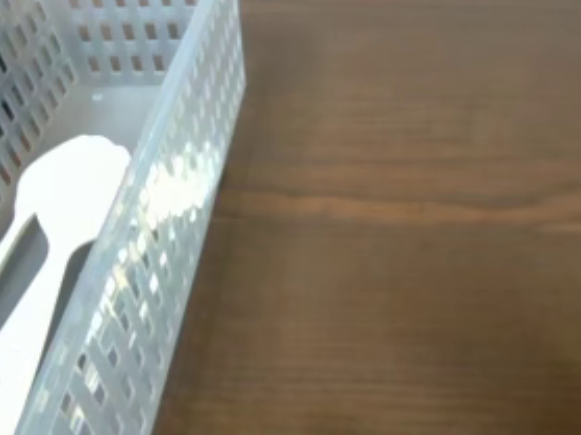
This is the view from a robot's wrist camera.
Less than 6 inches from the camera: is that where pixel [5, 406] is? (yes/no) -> No.
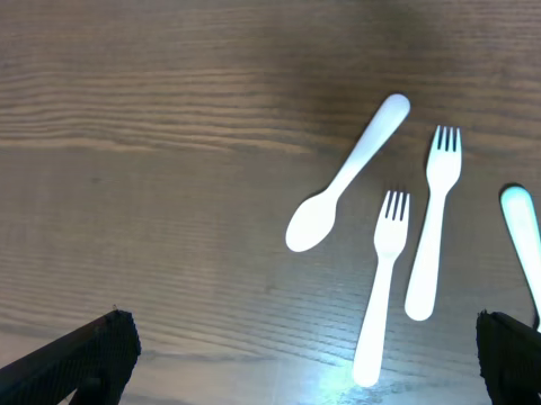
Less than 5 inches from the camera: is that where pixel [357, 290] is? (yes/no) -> No.
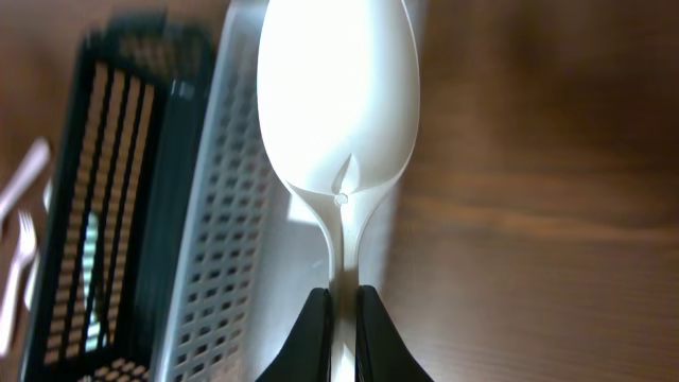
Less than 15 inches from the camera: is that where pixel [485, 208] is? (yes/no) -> Yes.
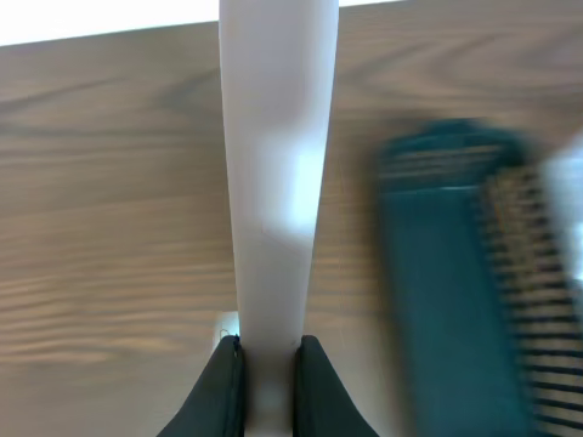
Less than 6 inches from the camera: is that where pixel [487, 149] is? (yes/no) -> No.
